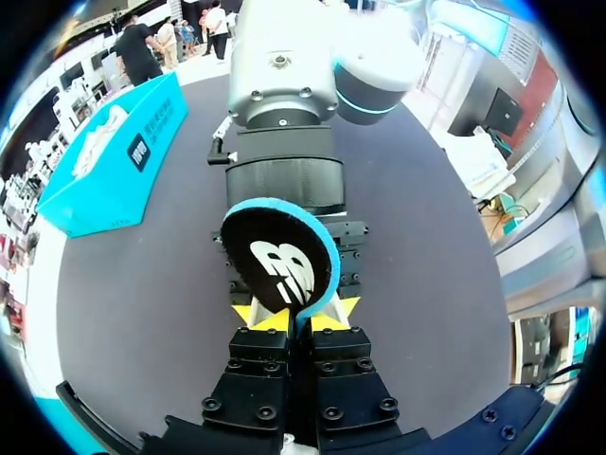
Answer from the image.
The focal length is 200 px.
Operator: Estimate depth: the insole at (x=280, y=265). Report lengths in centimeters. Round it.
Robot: 10 centimeters from the camera.
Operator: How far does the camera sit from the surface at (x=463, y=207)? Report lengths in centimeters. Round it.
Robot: It's 30 centimeters away.
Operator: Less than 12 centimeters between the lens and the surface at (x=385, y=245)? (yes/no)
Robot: no
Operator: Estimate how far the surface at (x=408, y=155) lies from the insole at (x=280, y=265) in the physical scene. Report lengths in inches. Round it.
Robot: About 15 inches apart.
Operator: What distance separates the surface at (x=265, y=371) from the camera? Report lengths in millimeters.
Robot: It's about 64 millimeters away.
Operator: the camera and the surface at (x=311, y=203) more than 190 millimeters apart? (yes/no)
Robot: no
